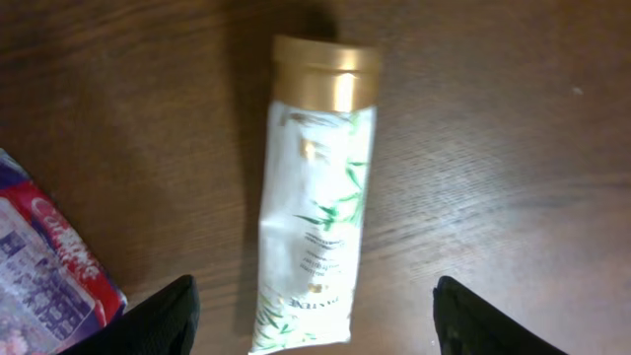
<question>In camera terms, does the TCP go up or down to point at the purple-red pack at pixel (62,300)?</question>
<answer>Down, toward the purple-red pack at pixel (62,300).</answer>
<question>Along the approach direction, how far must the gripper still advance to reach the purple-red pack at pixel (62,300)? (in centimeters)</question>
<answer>Something like 4.8 cm.</answer>
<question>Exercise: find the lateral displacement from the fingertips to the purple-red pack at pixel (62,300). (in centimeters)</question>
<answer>Estimate: 12.7 cm to the left.</answer>
